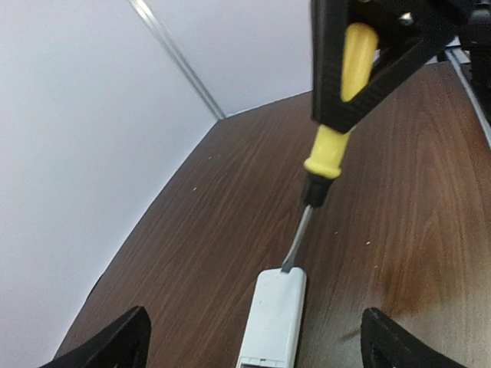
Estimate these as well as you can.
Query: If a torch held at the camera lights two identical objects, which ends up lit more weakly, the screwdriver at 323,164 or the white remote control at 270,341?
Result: the white remote control
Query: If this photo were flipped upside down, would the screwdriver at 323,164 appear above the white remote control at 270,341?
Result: no
